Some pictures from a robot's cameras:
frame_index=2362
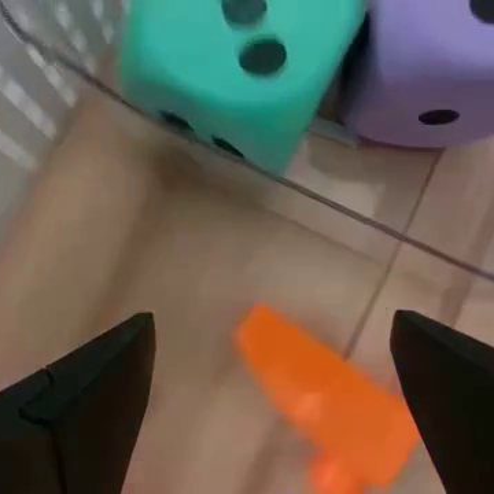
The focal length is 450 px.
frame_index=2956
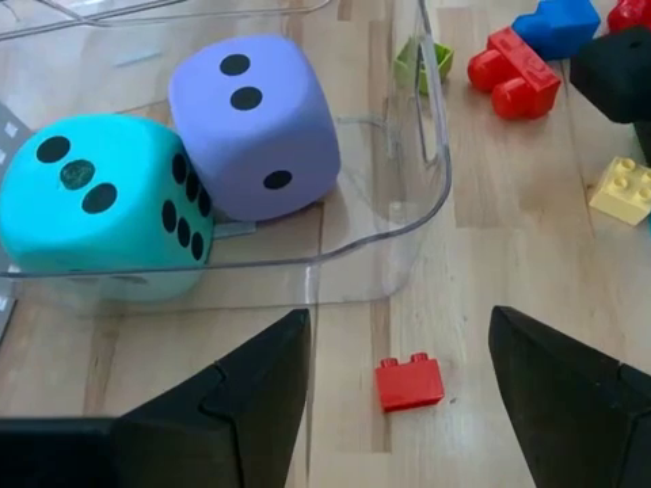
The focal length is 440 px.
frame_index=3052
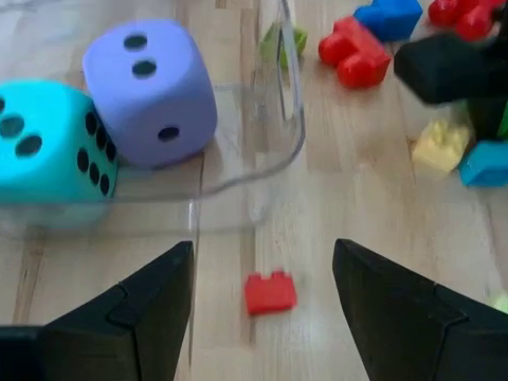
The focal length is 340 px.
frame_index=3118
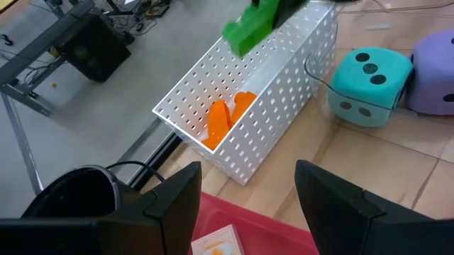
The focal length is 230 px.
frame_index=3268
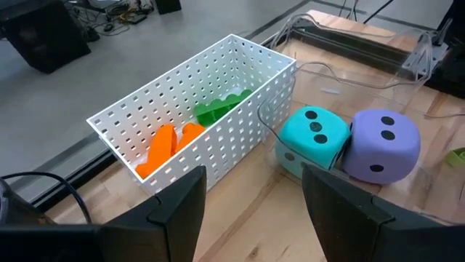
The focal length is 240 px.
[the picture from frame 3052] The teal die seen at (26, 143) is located eighteen centimetres from the end effector's fingertips.
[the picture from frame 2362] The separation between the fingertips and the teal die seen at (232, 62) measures ten centimetres.
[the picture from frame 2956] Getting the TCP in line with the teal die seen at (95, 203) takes fourteen centimetres to the left and zero centimetres up.
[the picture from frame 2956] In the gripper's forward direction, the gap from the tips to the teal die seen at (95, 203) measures ten centimetres.
